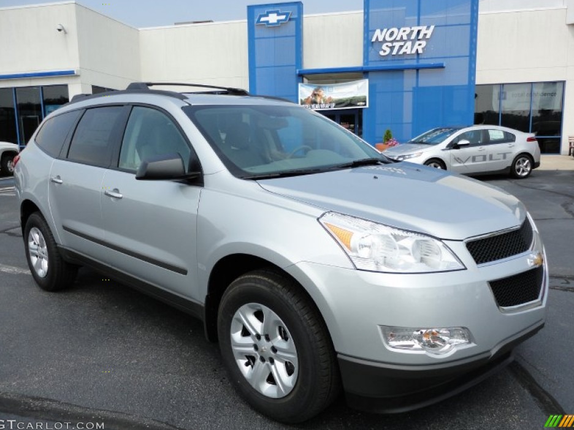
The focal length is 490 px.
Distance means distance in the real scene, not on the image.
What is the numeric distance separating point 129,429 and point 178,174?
1435mm

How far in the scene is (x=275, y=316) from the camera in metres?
2.50

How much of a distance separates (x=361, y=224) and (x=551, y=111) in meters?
22.2

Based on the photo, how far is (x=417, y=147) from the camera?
1260cm

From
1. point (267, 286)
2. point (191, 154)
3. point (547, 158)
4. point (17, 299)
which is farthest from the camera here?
point (547, 158)

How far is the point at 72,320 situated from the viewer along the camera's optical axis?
4.11m

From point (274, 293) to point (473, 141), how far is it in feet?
38.6

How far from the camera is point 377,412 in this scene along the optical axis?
2.30 meters

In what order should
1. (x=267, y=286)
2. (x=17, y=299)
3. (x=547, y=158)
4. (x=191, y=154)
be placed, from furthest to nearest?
(x=547, y=158) → (x=17, y=299) → (x=191, y=154) → (x=267, y=286)

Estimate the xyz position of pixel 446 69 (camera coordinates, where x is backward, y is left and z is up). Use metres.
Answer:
(-19.97, -6.61, 6.05)

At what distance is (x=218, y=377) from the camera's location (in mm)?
3162

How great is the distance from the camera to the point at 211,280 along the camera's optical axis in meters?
2.90

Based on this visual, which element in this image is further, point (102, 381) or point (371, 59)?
point (371, 59)

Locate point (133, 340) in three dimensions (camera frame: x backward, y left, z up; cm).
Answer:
(-370, 116, -95)

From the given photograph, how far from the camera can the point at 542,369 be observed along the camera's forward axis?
3.15 m

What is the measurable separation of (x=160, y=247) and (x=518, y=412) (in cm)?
236

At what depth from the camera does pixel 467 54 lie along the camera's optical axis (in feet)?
64.7

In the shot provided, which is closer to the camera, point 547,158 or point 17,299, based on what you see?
point 17,299

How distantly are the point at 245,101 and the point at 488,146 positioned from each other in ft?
35.5

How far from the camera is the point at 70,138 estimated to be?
14.3ft

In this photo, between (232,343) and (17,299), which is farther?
(17,299)

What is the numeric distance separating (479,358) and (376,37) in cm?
2004

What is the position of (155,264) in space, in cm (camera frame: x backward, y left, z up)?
(-329, 89, -34)
